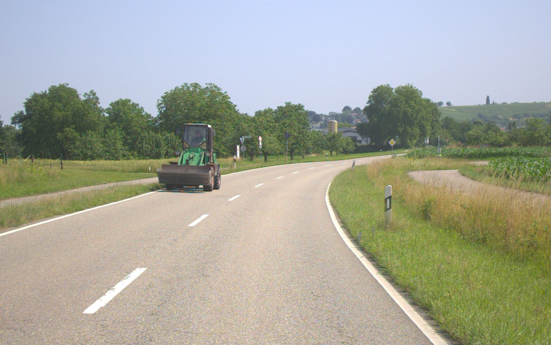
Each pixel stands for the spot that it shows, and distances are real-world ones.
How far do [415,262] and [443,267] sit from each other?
0.42m

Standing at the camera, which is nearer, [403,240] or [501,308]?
[501,308]

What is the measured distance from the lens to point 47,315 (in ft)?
32.2

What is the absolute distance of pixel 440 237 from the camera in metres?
18.1

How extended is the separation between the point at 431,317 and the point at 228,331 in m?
2.29

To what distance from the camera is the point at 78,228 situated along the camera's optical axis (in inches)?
796

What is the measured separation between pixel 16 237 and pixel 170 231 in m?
3.33

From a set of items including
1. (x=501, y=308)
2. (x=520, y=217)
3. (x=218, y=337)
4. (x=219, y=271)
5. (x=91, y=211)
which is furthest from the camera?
(x=91, y=211)

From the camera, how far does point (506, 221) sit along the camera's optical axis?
16201mm

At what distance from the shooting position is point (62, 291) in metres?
11.7

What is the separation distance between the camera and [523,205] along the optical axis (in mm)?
14868

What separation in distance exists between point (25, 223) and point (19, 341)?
12.2 metres

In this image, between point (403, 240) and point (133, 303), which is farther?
point (403, 240)

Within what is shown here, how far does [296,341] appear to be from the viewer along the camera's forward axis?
28.7 ft

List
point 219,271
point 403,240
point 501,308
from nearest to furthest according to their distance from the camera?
point 501,308 < point 219,271 < point 403,240

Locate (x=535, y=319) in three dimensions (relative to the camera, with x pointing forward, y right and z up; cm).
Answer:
(916, 231, -130)

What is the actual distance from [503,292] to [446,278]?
0.69 metres

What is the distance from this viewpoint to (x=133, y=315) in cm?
996

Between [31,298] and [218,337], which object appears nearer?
[218,337]

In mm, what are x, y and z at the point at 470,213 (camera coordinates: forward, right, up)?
(19909, 3774, -786)

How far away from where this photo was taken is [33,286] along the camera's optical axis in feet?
39.0

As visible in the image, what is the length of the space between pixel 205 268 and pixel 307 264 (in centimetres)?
160

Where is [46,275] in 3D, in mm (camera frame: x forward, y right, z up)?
(12856, -2854, -1282)
